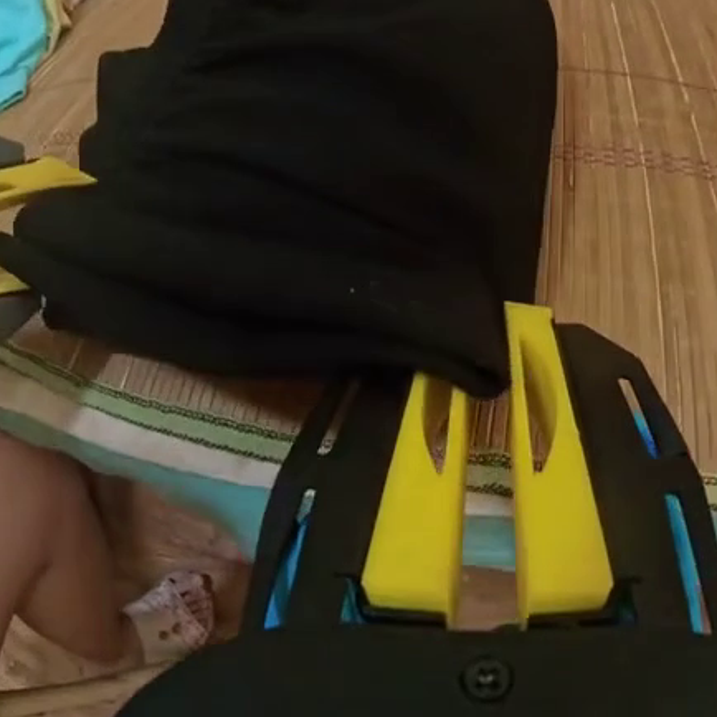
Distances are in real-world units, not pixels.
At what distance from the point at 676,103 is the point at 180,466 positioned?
390 mm

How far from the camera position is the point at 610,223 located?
0.217 m

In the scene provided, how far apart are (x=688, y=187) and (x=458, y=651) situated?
280mm

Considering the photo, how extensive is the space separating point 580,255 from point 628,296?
0.034 metres

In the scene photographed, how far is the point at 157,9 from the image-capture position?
0.487m

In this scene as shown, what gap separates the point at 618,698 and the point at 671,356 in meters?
0.189

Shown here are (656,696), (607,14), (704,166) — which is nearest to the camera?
(656,696)

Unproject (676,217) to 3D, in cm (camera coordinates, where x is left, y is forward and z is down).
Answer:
(-17.5, 20.8, -7.9)

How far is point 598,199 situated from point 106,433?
0.303 meters

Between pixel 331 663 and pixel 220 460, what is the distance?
18.3 centimetres

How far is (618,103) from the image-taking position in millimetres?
252

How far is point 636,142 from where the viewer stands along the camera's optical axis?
23.5 cm

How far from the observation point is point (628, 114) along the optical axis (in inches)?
9.69

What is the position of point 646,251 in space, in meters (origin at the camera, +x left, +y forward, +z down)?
(-0.150, 0.206, -0.055)

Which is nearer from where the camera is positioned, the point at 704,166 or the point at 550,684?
the point at 550,684

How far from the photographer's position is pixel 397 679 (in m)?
0.049

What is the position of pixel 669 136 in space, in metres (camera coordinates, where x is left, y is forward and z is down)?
(-0.198, 0.232, -0.146)

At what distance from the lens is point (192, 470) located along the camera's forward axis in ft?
0.747

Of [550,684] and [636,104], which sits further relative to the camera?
[636,104]

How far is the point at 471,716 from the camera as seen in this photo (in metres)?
0.044

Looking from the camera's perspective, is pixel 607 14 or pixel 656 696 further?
pixel 607 14

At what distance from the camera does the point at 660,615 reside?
0.166 feet

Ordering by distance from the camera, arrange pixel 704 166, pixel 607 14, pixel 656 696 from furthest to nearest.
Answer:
pixel 607 14, pixel 704 166, pixel 656 696
